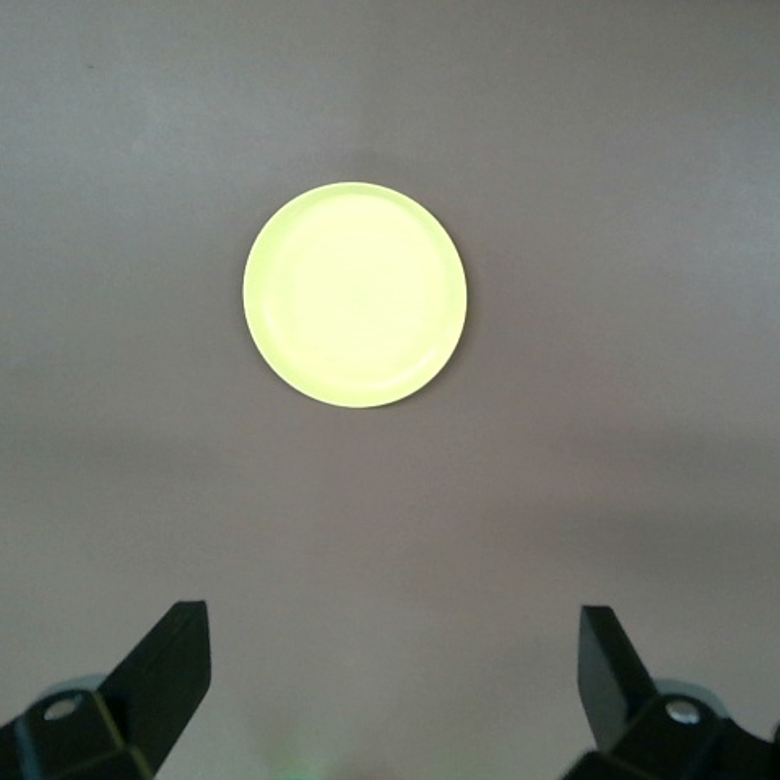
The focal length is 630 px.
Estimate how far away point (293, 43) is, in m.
0.499
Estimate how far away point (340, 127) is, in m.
0.511
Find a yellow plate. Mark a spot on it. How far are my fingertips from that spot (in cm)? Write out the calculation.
Where the fingertips would meet: at (401, 621), depth ≈ 16.4 cm
Yellow plate: at (356, 296), depth ≈ 53.5 cm
Forward = object depth - fingertip depth = 53.5 - 16.4 = 37.1 cm
Right of the fingertips ≈ -6.2 cm
Down from the fingertips ≈ -14.1 cm
Distance = √(forward² + right² + down²) = √(37.1² + (-6.2)² + (-14.1)²) = 40.2 cm
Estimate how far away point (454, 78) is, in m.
0.503
